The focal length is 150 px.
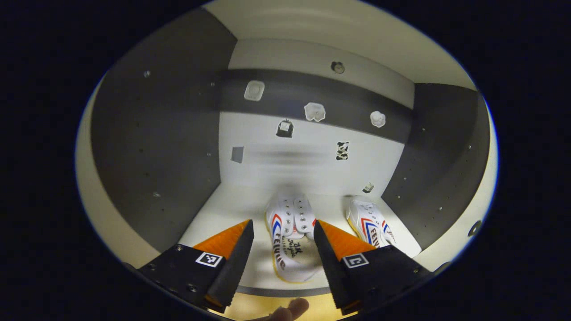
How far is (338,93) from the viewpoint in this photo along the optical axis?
225mm

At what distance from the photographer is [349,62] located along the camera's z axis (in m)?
0.19

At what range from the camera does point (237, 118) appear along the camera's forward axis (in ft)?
0.82

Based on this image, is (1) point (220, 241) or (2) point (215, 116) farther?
(2) point (215, 116)

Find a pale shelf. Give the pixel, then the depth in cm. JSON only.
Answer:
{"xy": [232, 209], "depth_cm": 25.6}

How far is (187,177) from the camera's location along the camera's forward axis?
19.1 centimetres

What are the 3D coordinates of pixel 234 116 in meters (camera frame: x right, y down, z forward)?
(-0.096, -0.097, 0.249)

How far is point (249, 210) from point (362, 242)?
8.99 inches

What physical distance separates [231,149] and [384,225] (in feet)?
1.16

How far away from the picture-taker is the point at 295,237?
188 mm

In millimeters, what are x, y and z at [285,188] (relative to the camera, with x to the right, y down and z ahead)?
(0, 73, 326)

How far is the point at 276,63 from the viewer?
203 mm

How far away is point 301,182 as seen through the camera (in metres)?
0.32

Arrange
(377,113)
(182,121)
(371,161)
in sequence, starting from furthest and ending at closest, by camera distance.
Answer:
1. (371,161)
2. (377,113)
3. (182,121)

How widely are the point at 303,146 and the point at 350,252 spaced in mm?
229

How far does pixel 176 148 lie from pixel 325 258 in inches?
8.78

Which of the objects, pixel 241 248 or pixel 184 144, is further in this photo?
pixel 184 144

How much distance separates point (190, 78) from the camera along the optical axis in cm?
13.5
